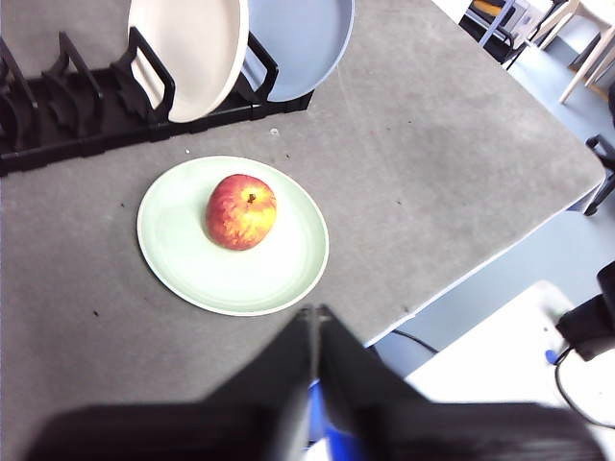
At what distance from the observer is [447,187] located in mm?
652

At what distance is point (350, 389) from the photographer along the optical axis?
83mm

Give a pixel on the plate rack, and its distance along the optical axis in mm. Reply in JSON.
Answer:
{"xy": [87, 120], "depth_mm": 485}

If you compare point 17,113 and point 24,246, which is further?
point 17,113

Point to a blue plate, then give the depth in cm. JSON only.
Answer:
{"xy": [303, 39], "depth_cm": 58.5}

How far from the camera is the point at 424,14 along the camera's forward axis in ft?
3.144

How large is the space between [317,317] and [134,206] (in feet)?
1.304

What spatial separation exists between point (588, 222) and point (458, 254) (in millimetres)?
1785

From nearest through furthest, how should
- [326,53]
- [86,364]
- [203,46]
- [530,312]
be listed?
[86,364] < [203,46] < [326,53] < [530,312]

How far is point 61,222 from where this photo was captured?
0.429 m

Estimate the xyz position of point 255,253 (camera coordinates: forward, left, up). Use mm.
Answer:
(477, 65, -24)

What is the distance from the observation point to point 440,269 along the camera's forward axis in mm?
555

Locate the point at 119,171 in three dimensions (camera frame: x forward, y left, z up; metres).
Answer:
(0.484, 0.215, 0.066)

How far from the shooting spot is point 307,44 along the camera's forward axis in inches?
22.90

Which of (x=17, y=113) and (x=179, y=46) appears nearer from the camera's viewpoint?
(x=17, y=113)

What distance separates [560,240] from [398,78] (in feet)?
4.774

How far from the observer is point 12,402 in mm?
336

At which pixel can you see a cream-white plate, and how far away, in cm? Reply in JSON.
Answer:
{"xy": [191, 49], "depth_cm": 51.4}

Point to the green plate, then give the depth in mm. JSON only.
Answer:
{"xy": [182, 246], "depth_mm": 453}

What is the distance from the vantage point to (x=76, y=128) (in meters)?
0.472

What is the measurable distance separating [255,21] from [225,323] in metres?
0.418
